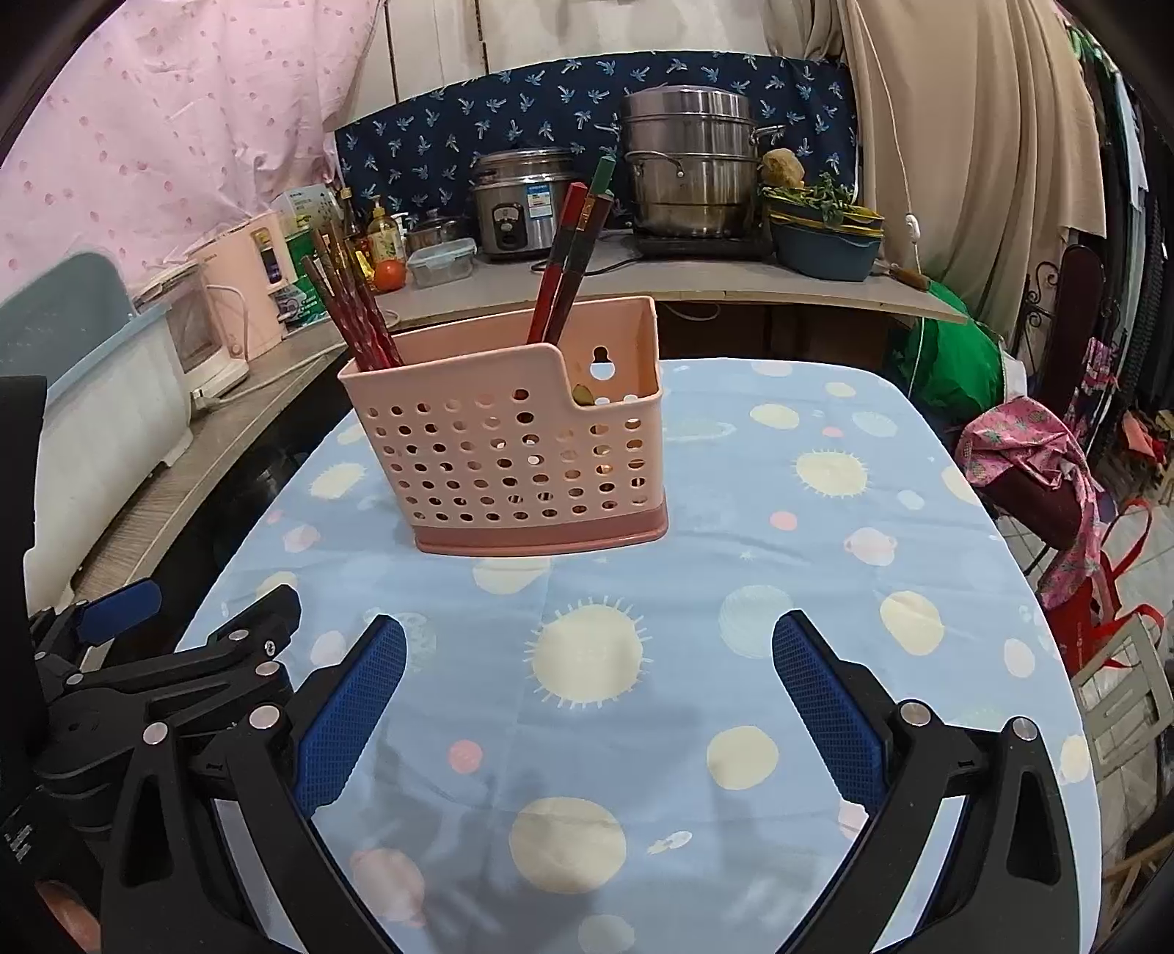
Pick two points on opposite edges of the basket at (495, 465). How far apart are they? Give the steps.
Physical span ~ 16.1 cm
Opposite edges: (493, 316), (525, 555)
Span in the image = sqrt((525 - 493)**2 + (555 - 316)**2) = 241 px
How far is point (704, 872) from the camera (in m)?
0.146
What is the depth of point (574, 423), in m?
0.246
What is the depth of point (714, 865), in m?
0.148
